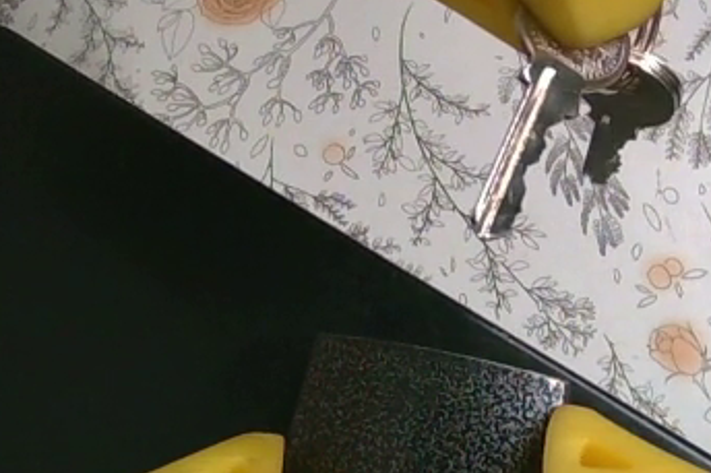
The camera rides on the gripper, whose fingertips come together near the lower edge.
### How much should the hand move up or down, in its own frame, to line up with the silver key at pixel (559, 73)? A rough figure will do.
up 4 centimeters

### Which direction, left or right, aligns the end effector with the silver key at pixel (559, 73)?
right

